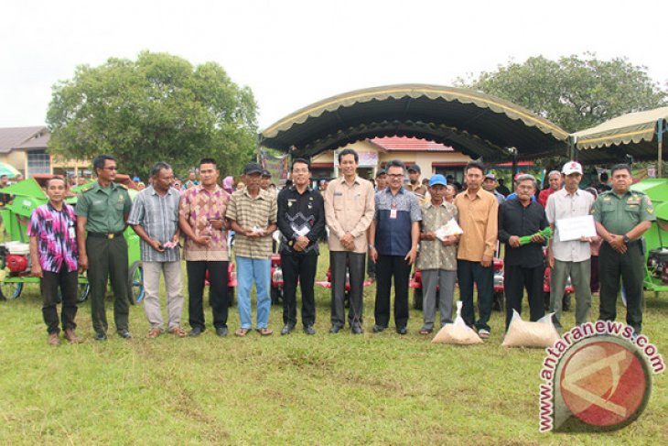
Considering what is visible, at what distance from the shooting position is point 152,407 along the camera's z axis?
13.3 ft

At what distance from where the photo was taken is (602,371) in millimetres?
3125

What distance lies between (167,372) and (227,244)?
1611 millimetres

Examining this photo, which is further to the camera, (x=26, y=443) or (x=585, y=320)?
(x=585, y=320)

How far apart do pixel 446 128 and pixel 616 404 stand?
31.7 feet

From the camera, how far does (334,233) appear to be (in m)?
5.95

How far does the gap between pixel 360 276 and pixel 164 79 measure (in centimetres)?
3094

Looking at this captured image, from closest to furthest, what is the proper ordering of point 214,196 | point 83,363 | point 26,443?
point 26,443, point 83,363, point 214,196

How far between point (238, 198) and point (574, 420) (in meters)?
3.87

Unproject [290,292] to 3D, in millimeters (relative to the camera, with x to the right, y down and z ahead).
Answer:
(-483, 773, 6066)

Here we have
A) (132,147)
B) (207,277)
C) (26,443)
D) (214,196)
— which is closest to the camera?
(26,443)

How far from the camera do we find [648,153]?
1347 centimetres

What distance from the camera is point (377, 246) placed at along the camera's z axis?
240 inches

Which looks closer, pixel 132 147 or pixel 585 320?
pixel 585 320

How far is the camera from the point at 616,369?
3.13 metres

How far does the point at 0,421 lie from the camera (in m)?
3.80

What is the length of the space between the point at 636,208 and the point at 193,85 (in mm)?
31184

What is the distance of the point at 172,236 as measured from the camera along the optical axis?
228 inches

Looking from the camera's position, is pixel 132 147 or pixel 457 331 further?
pixel 132 147

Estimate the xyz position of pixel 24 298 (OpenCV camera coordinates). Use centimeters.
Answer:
(-447, 108, 788)

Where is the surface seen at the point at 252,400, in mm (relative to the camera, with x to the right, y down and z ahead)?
(-626, 1358, 4172)

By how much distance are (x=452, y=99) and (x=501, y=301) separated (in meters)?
3.15

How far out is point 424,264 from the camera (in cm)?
611
